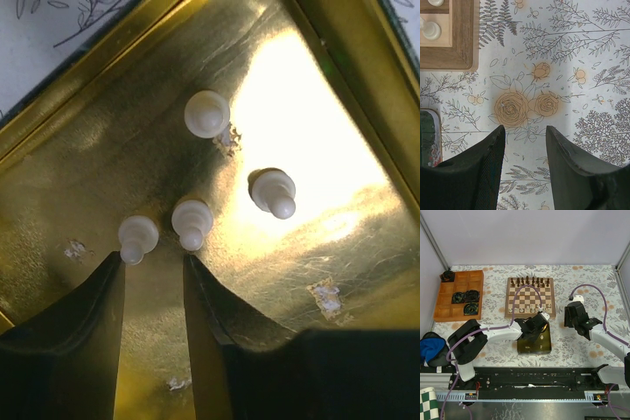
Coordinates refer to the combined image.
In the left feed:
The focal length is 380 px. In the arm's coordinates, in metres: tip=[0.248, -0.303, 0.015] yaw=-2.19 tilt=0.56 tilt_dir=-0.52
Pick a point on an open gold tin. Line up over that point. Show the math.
Open gold tin: at (52, 187)
Spot straight below the gripper: (157, 254)
Offset right in the image ≈ -0.042 m
Offset up in the image ≈ 0.026 m
Image right, in the arm's axes = (cos(yaw), sin(yaw)) = (cos(-2.19), sin(-2.19)) = (-0.580, -0.814)
Image up, in the arm's axes = (-sin(yaw), cos(yaw)) = (0.814, -0.580)
Move = offset right · image right + offset up · image up = -0.042 · (-0.580, -0.814) + 0.026 · (0.814, -0.580) = (0.046, 0.019) m
Target = tip + move = (0.248, -0.303) + (0.046, 0.019) = (0.294, -0.284) m
Distance to move = √(0.046² + 0.019²) = 0.050 m
Lined up before moving (within 0.02 m)? 0.050 ≥ 0.02, so no
